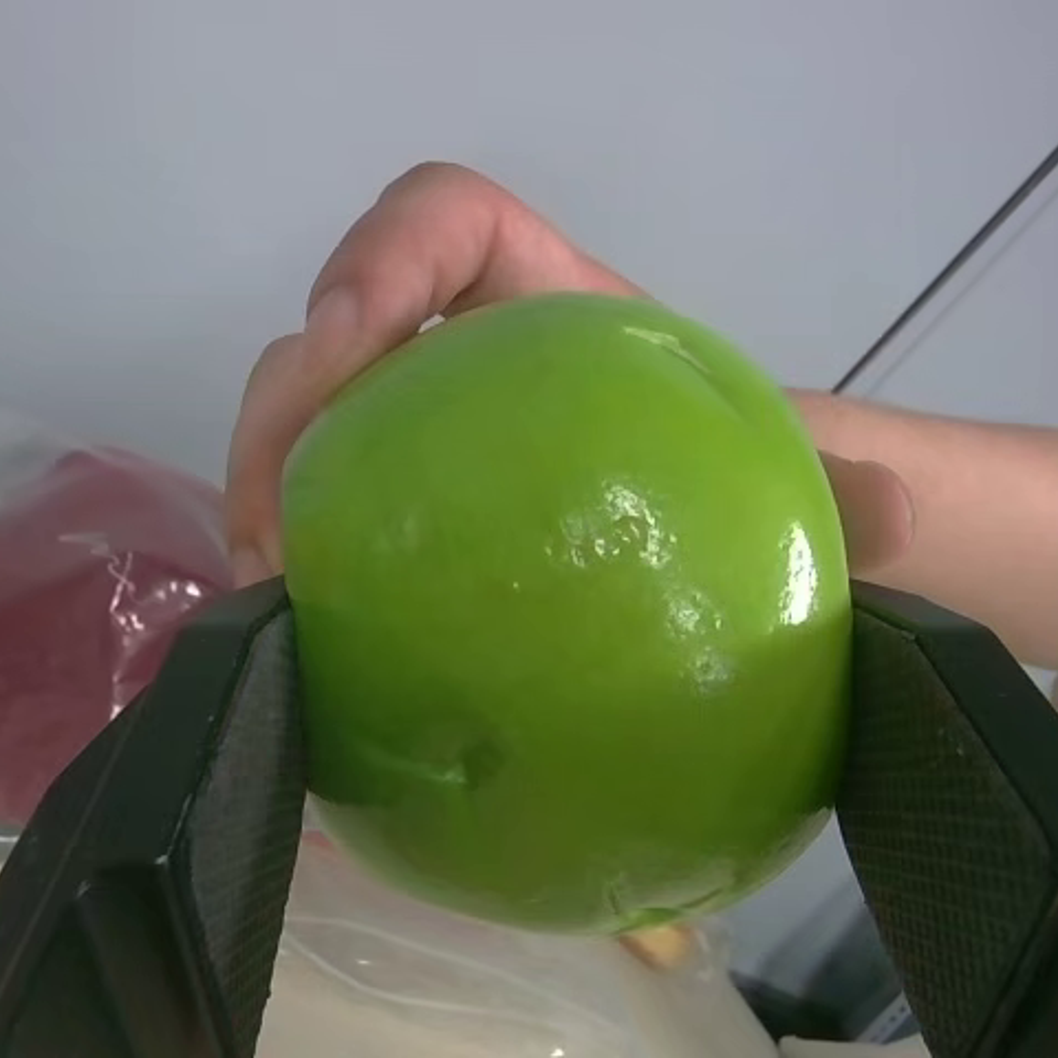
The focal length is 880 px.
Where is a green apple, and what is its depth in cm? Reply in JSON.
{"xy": [567, 607], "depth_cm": 8.2}
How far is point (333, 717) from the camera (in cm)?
9.0
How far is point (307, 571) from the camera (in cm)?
9.2
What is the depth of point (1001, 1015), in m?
0.064
